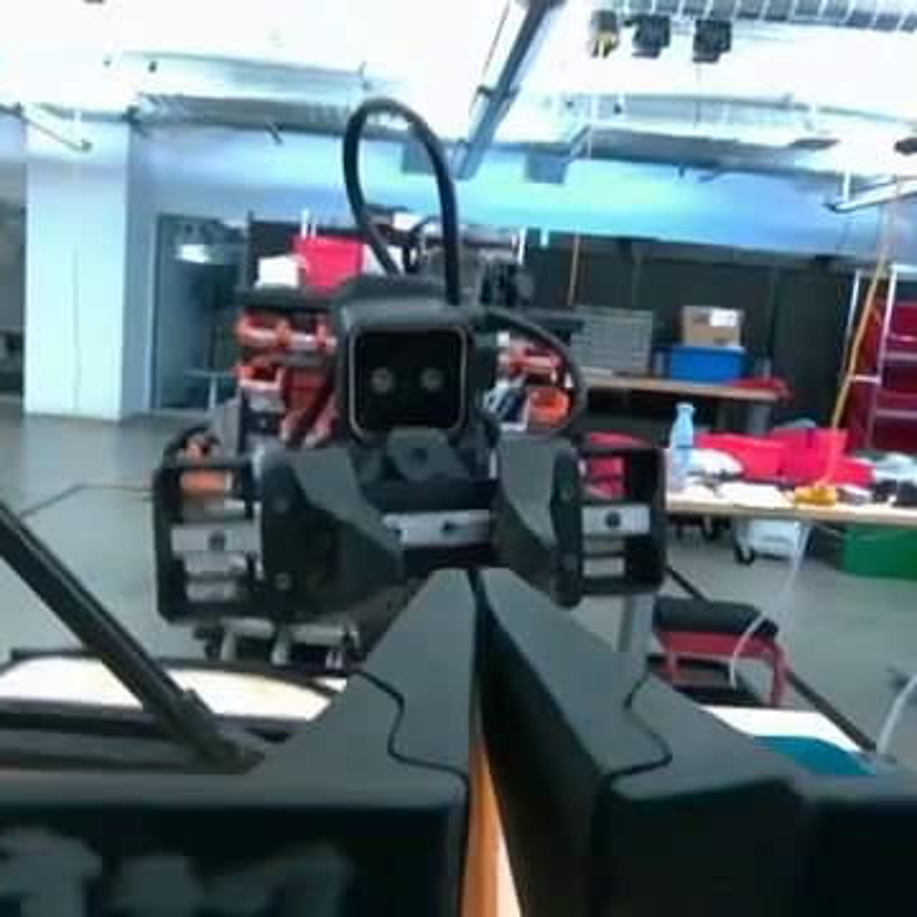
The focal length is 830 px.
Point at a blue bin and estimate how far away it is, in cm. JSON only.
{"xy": [701, 365], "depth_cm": 388.7}
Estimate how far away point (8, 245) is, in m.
5.065
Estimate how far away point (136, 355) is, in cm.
527.3
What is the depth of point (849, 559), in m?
3.973
